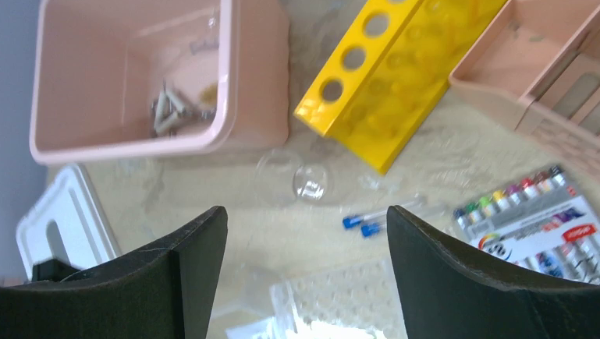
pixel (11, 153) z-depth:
64.1 cm
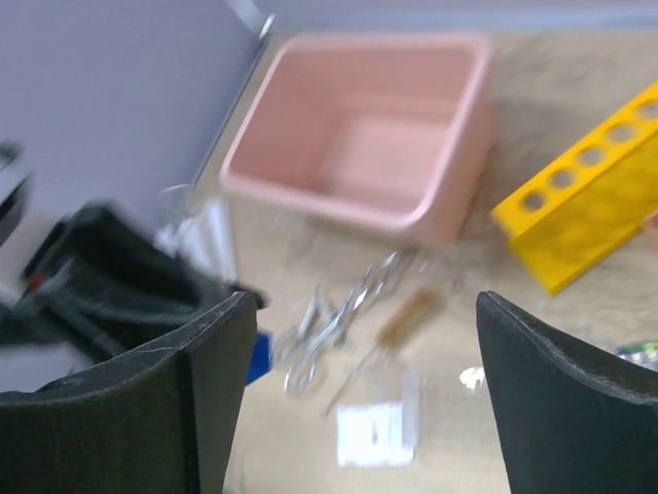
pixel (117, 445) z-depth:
7.0 cm
